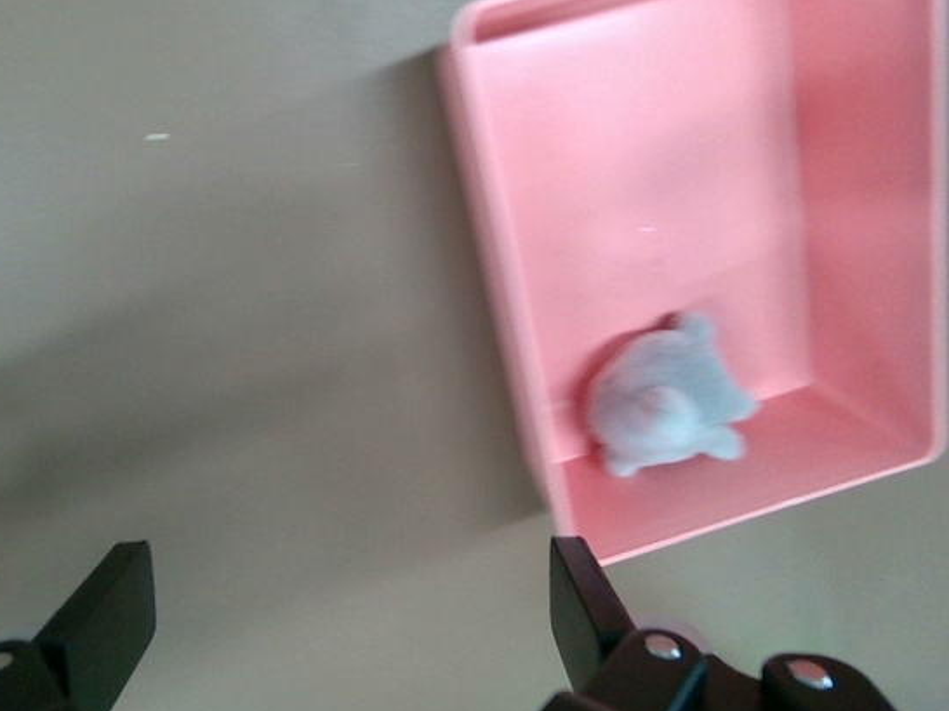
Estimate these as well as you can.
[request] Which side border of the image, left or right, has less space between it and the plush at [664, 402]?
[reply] Right.
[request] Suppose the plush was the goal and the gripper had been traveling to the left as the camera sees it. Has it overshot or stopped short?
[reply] Overshot.
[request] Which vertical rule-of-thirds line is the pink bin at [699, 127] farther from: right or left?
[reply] Left.
